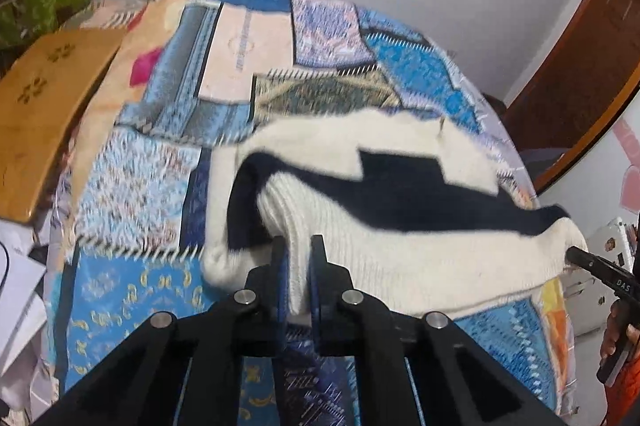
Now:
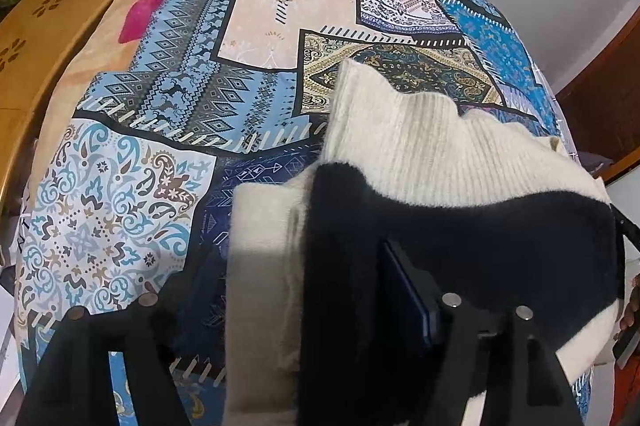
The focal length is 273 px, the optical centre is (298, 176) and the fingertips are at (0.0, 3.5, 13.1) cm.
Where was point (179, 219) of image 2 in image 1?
[180, 179]
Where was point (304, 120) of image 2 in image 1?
[250, 127]
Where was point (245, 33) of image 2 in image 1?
[215, 79]
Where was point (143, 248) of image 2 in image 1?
[159, 196]
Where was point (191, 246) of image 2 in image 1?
[188, 191]
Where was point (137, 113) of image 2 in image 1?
[153, 126]
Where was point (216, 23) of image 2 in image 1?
[195, 73]
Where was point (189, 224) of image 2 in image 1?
[187, 181]
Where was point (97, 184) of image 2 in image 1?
[131, 162]
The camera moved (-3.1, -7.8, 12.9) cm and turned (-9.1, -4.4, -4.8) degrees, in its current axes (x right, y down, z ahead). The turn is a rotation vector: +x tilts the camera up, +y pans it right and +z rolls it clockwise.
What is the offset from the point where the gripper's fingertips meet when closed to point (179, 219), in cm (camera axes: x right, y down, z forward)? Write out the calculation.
In image 1: (180, 179)
Lens distortion: small
Without the rotation = (180, 179) rotated by (9.1, 4.4, 4.8) degrees = (205, 127)
Disparity in y = 127 - 219 = -92 px
Pixels from centre = 127 - 176 = -49 px
Depth = (focal length * move down - pixels from centre * move ahead) / disparity = (273 * (-7.8) - (-49) * 12.9) / (-92) = (-2129.4 - (-632.1)) / (-92) = -1497.3 / (-92) = 16.3 cm
Right of the camera ≈ -7.7 cm
Down from the camera ≈ 2.8 cm
From the fingertips = (right, down, depth) - fingertips = (-7.7, 2.8, 16.3) - (0.0, 3.5, 13.1) = (-7.7, -0.7, 3.2) cm
Would the fingertips close on that exact spot? no
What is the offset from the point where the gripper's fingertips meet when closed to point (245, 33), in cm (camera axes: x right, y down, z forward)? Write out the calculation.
In image 1: (215, 79)
Lens distortion: too large to triangulate
Depth ≈ 28.1 cm
Right of the camera ≈ -6.2 cm
Down from the camera ≈ -16.6 cm
From the fingertips = (right, down, depth) - fingertips = (-6.2, -16.6, 28.1) - (0.0, 3.5, 13.1) = (-6.2, -20.1, 15.0) cm
Would the fingertips close on that exact spot? no
